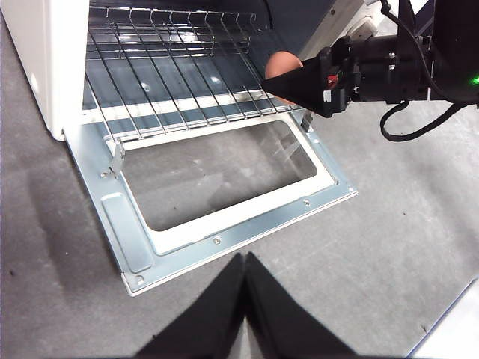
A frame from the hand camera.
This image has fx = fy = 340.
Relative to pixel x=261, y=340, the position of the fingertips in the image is higher.
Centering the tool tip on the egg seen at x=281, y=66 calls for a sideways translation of 3.8 centimetres right.
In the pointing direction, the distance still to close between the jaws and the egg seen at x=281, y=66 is 28.0 centimetres.
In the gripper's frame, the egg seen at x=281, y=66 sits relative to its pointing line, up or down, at 5.8 centimetres up.
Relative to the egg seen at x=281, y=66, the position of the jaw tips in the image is lower.
